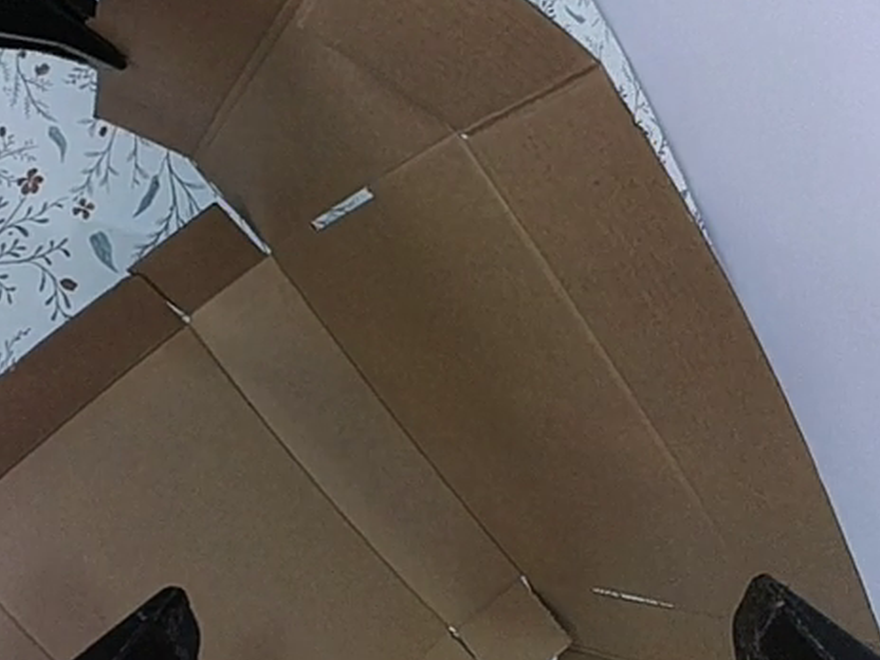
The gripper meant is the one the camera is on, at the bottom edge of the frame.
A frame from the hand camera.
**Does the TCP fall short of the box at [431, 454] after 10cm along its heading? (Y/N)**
Y

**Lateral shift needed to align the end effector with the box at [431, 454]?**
1.6cm to the left

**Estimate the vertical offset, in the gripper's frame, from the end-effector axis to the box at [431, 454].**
15.7cm down

